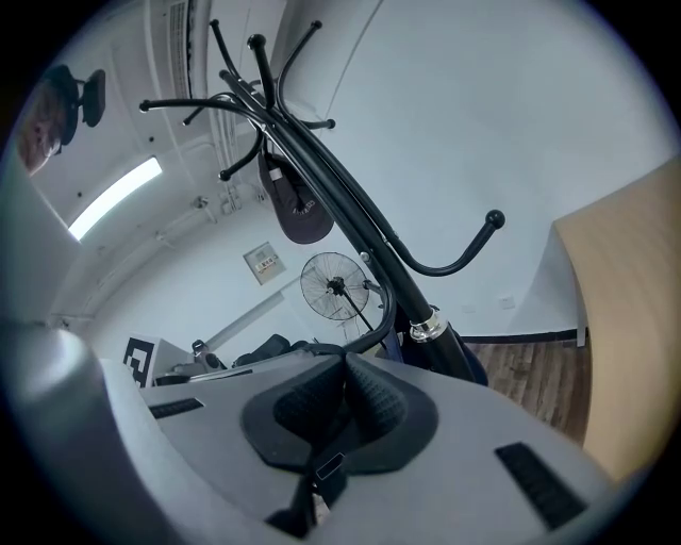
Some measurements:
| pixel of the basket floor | basket floor not visible |
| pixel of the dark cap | x=301, y=217 |
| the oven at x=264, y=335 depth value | no oven visible |
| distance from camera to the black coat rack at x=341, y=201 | 180 millimetres |
